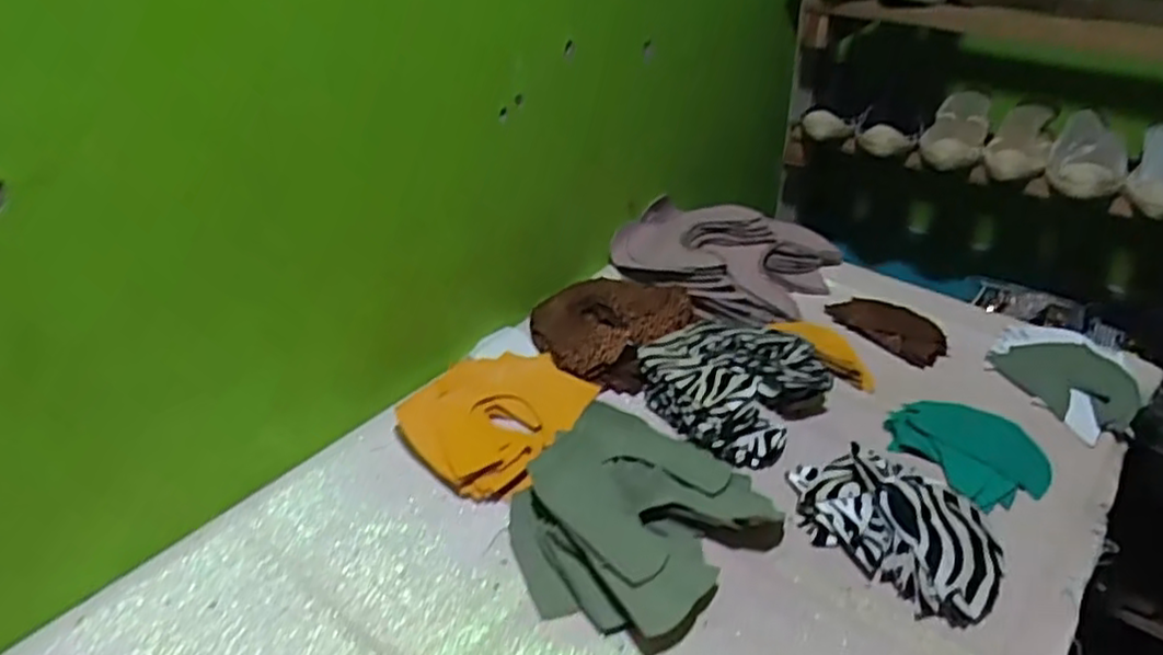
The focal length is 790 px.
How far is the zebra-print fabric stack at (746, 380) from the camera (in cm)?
82.1
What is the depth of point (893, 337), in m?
0.931
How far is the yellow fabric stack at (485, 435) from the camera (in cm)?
80.6
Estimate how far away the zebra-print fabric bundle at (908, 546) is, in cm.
68.0
